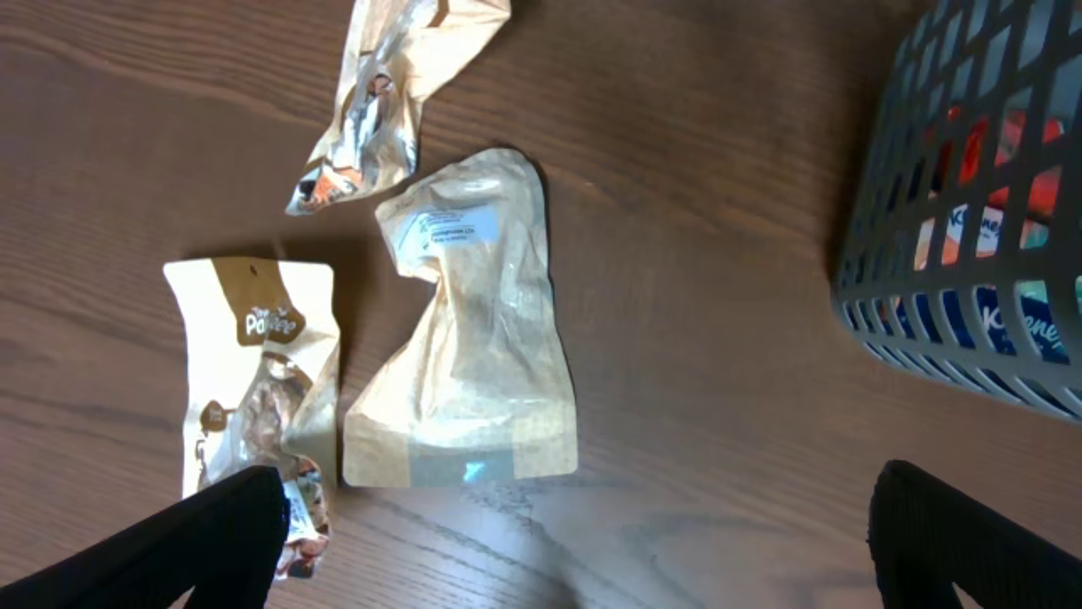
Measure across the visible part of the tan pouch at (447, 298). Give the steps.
True span ≈ 20.5 cm
Edges: (438, 174), (462, 482)
Span in the image = √((462 - 438)² + (482 - 174)²) = 309 px
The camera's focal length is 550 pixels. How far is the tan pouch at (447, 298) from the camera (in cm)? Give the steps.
Distance = focal length · true span / span in the image = 550 · 20.5 / 309 = 36.5 cm
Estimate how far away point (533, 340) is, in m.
0.371
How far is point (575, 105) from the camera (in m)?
0.392
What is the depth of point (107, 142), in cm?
41.9
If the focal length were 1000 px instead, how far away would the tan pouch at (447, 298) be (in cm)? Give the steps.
Distance = focal length · true span / span in the image = 1000 · 20.5 / 309 = 66.3 cm
